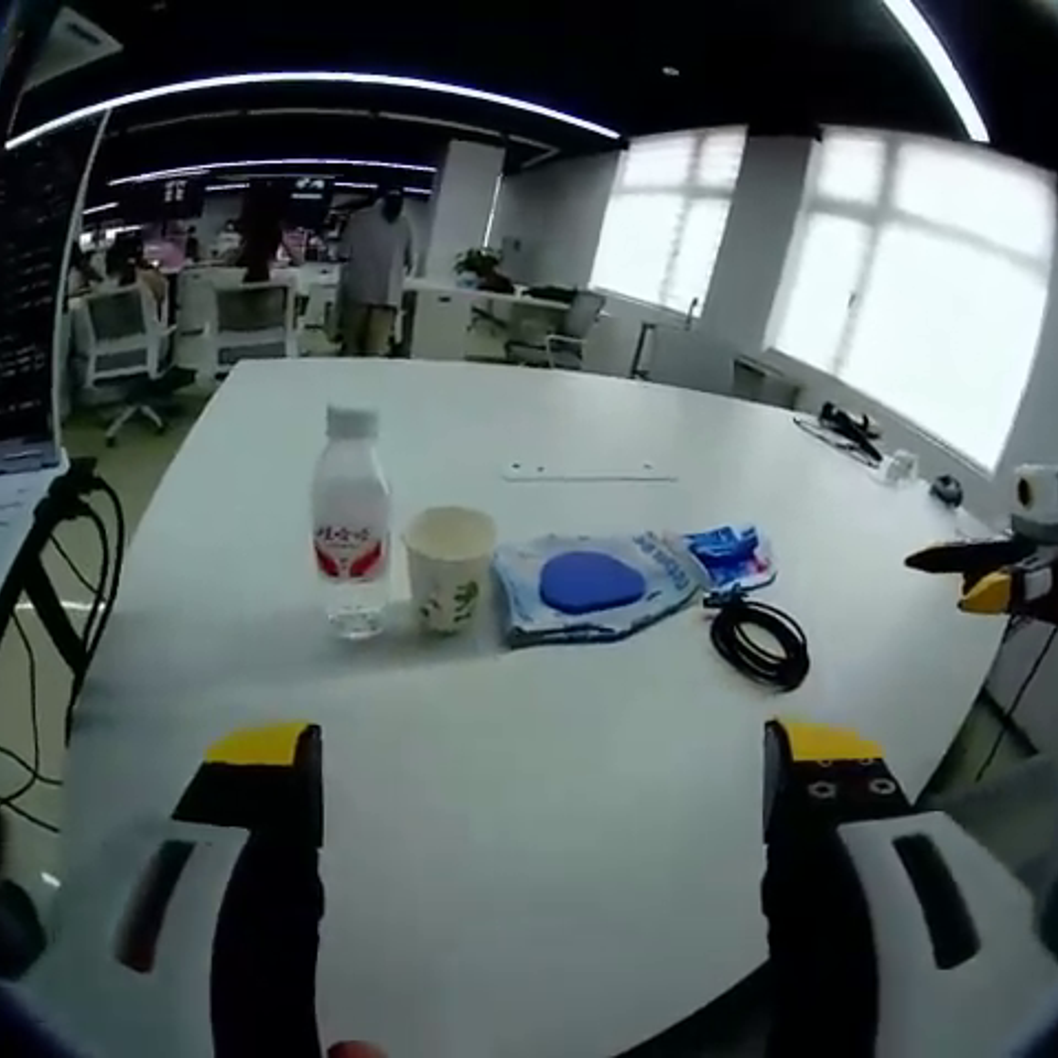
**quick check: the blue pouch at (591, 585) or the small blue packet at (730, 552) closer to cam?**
The blue pouch.

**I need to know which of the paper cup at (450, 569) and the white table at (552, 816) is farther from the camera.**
The paper cup.

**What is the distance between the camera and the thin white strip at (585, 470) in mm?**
669 millimetres.

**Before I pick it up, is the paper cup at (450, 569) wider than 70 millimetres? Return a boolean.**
False

